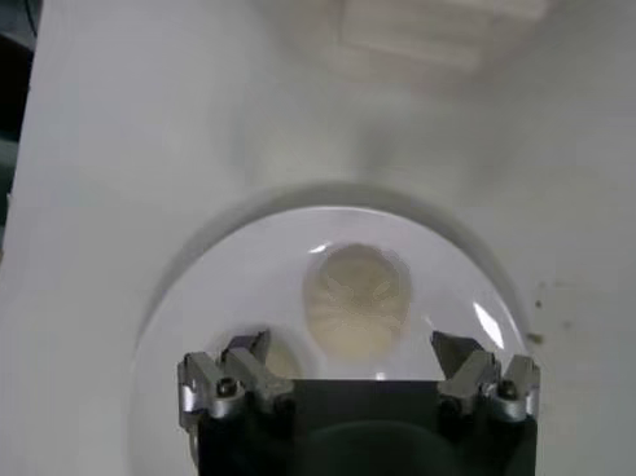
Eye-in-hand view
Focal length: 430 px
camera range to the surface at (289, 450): 12.9 centimeters.
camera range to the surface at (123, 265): 33.8 centimeters.
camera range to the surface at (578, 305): 34.8 centimeters.
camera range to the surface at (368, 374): 33.6 centimeters.
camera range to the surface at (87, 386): 33.1 centimeters.
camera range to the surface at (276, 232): 32.7 centimeters.
